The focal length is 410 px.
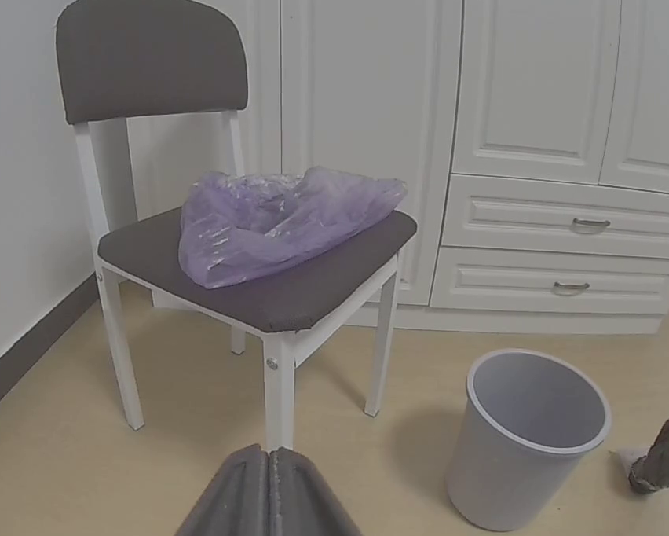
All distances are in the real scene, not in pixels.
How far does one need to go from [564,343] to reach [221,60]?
1145 mm

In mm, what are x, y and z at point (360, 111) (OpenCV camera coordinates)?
(64, -349, 883)

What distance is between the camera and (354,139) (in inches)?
35.91

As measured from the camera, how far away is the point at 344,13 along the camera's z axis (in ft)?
2.578

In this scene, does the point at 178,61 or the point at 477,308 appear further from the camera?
the point at 477,308

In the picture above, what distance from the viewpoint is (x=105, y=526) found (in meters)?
0.537

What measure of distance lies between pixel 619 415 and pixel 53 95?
5.314ft

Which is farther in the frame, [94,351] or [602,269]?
[602,269]

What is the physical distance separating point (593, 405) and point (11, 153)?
1.255 metres

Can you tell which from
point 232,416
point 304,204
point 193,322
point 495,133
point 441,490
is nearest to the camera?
point 304,204

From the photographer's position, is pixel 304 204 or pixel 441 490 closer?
pixel 304 204

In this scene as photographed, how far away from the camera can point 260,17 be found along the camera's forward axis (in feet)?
2.584

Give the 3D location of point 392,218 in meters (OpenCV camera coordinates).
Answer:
(0.093, -0.080, 0.656)

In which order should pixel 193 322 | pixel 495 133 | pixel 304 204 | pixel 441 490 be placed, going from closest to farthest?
pixel 304 204
pixel 441 490
pixel 495 133
pixel 193 322

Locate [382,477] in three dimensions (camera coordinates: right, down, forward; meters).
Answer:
(0.097, 0.381, 0.708)

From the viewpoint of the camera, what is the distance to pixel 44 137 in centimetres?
83.9

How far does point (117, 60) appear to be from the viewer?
489mm

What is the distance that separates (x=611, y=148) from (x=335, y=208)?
796mm

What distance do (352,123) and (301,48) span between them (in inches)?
7.98

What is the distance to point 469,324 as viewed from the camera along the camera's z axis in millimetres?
1138

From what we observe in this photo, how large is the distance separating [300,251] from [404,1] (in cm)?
67.5

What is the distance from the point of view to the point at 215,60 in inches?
25.98

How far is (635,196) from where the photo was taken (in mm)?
947
